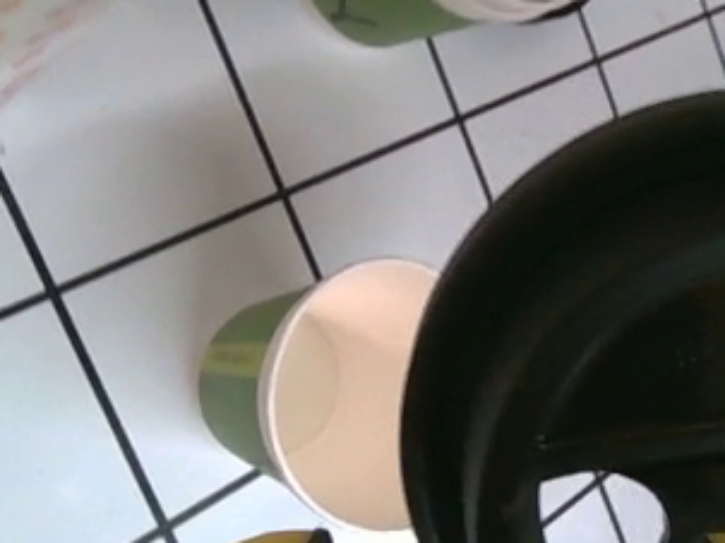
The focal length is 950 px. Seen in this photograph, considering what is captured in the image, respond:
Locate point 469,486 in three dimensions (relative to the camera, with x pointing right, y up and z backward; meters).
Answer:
(0.012, -0.024, -0.108)

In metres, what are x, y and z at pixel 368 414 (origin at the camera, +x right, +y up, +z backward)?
(0.004, -0.058, -0.397)

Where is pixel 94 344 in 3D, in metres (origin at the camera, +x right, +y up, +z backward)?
(-0.099, -0.027, -0.376)

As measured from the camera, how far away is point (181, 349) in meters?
0.391

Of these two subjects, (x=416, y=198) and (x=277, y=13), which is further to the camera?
(x=416, y=198)

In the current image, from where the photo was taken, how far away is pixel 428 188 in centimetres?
44.7

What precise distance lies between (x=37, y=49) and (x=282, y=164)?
6.69 inches

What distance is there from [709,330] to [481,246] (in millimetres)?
28

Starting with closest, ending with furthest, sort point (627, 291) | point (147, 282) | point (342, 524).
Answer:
point (627, 291) < point (342, 524) < point (147, 282)

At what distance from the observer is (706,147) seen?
0.327 ft

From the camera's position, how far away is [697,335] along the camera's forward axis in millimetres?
98

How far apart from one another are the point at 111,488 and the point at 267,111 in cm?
16.2

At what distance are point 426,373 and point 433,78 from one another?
1.155 feet

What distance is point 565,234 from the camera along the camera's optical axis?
10.6cm

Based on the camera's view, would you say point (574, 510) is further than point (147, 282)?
Yes

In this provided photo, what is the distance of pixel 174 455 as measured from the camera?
1.271 feet

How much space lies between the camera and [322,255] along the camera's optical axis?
16.55 inches

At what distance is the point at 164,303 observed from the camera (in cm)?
38.8

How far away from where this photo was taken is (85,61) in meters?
0.377

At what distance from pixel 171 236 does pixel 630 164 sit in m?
0.307

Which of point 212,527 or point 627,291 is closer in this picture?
point 627,291

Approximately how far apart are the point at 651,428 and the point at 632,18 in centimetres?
45.9

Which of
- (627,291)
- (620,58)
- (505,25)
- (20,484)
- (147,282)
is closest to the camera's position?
(627,291)
